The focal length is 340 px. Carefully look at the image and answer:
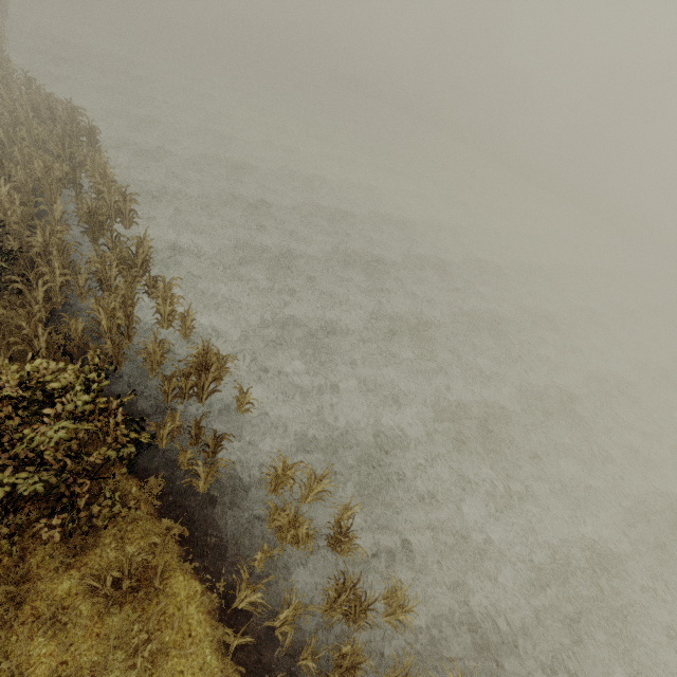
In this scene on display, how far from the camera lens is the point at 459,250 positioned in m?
23.6

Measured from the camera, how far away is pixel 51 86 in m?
21.7

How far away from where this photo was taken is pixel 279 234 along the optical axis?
17.5 meters

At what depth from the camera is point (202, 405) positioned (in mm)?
9578

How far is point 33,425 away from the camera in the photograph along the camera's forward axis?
5473 mm

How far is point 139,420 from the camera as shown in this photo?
6418mm

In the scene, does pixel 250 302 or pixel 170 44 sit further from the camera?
pixel 170 44

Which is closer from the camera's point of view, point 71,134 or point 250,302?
point 250,302

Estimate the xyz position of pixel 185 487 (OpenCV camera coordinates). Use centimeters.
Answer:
(-358, 349, 794)

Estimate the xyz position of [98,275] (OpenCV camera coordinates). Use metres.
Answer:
(-7.44, -1.95, 10.51)

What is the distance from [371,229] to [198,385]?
16010 mm

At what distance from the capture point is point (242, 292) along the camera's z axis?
13516 millimetres

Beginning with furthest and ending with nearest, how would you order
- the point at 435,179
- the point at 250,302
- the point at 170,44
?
the point at 170,44 > the point at 435,179 > the point at 250,302

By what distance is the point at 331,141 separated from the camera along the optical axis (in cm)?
3403

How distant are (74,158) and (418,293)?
55.1ft

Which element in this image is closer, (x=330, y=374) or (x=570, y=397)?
(x=330, y=374)

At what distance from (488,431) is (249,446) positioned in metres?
8.52

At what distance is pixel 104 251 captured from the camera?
11578 mm

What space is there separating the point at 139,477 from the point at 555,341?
20099 millimetres

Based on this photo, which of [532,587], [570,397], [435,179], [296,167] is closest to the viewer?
[532,587]
